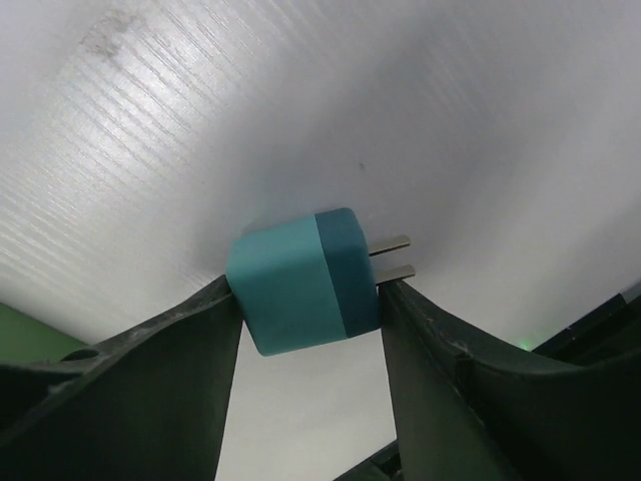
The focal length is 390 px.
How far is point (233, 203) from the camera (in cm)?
14.1
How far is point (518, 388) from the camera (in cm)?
5.0
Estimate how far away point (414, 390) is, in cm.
9.9
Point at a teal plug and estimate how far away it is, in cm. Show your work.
Pixel: (301, 278)
Edges: (307, 216), (338, 340)
Span in the image = sqrt((338 - 307)^2 + (340 - 216)^2) = 128 px
Real span ≈ 4.4 cm
Depth = focal length * real span / span in the image = 390 * 4.4 / 128 = 13.4 cm
